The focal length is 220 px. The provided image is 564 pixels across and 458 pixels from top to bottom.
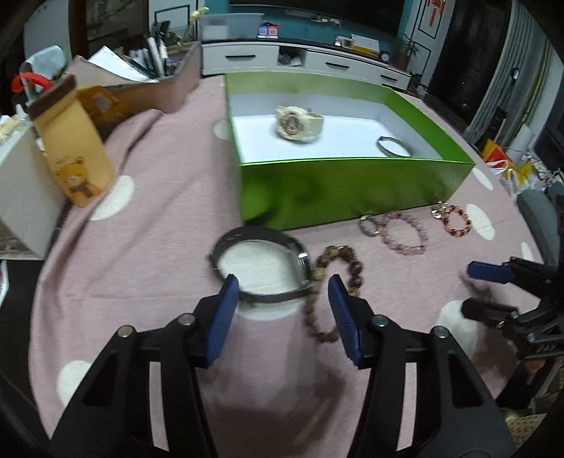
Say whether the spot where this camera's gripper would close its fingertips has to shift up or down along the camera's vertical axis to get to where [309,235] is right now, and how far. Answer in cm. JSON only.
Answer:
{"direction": "up", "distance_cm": 2.5}

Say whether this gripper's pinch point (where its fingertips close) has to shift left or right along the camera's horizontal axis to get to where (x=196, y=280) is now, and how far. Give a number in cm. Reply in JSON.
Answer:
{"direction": "left", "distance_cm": 6.2}

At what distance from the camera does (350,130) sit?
0.980 ft

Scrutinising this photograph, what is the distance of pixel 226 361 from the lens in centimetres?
11.6

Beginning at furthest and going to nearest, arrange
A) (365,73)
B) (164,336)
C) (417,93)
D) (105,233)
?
1. (417,93)
2. (365,73)
3. (105,233)
4. (164,336)

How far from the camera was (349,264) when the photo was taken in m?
0.168

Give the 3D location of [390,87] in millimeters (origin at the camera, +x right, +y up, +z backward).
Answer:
(1142, 1435, -1735)

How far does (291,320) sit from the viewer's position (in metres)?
0.139

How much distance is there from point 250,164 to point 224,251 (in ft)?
0.242

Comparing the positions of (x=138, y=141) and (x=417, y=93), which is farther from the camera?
(x=417, y=93)

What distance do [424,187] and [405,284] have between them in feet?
0.332

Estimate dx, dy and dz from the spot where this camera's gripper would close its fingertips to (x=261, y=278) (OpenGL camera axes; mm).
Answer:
(-15, -5, -24)

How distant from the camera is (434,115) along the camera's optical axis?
0.483 metres

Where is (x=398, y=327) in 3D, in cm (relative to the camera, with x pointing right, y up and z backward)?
(4.6, -4.1, -6.9)

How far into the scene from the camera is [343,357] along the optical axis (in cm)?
12.5

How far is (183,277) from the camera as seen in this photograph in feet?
0.481

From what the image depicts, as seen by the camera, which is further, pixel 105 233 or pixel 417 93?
pixel 417 93

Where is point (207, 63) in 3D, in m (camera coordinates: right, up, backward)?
(-0.577, 1.245, -1.273)

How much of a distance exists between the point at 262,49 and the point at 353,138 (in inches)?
63.18

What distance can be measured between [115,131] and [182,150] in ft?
0.429

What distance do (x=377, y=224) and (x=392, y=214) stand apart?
25mm

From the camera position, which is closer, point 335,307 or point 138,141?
point 335,307

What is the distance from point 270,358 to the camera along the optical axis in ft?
0.398

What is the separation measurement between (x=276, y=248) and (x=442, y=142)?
265 mm

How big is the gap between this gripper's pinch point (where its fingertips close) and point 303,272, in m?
0.017

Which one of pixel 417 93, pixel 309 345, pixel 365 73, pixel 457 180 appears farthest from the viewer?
pixel 417 93

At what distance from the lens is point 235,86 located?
240 millimetres
